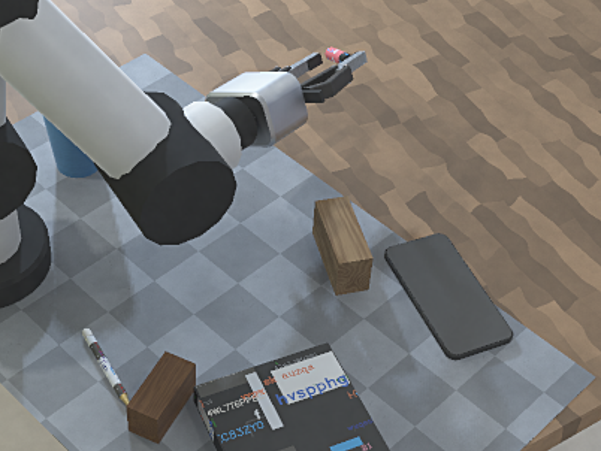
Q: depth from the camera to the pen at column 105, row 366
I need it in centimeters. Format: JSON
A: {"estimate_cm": 113.5}
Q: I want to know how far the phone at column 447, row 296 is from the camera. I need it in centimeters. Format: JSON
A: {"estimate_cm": 121.5}
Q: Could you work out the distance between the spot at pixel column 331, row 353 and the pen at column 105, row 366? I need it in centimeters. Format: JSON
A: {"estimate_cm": 21.0}
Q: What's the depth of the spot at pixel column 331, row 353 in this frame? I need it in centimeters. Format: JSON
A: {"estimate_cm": 114.0}
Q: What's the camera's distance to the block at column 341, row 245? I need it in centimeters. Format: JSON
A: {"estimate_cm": 120.1}
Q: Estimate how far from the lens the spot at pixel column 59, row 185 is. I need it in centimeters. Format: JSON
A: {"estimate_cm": 130.7}
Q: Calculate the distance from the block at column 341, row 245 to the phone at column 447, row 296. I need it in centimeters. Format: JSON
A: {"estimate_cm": 11.9}
